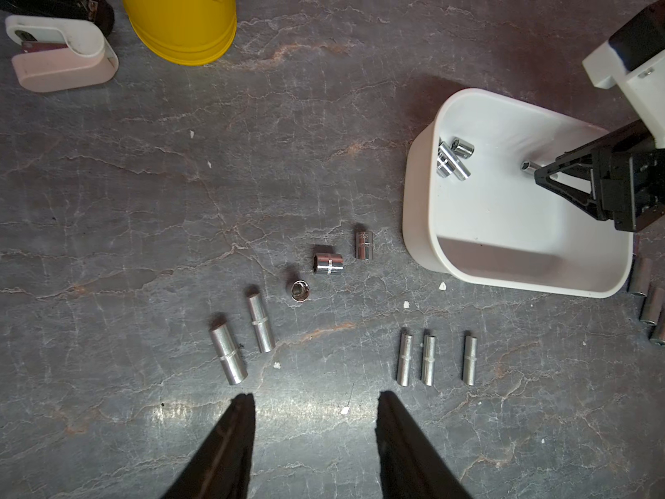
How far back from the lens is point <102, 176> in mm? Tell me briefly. About 221 millimetres from the camera.
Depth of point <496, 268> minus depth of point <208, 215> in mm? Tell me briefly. Roughly 91 millimetres farther from the camera.
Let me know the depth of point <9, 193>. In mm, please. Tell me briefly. Roughly 200 millimetres from the viewpoint.
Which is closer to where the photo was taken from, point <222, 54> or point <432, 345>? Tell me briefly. point <222, 54>
